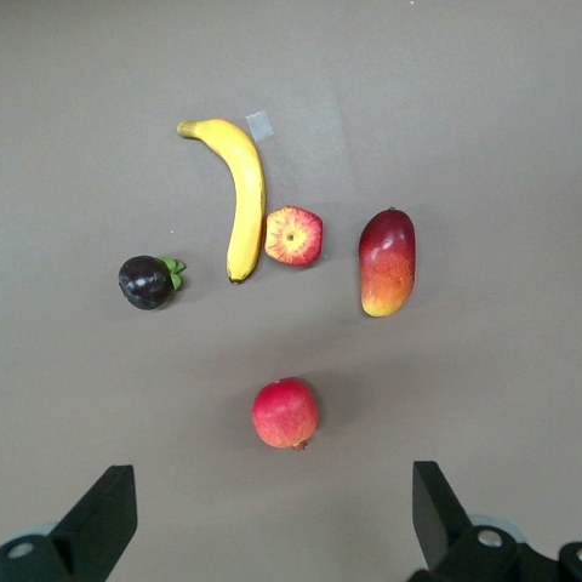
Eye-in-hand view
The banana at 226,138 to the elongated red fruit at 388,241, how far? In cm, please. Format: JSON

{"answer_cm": 21}

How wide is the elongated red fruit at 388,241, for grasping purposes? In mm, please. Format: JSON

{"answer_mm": 61}

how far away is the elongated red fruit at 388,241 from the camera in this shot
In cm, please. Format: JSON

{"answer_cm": 51}

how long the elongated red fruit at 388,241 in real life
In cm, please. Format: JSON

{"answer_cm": 12}

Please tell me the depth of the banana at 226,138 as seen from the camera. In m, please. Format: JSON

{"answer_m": 0.52}

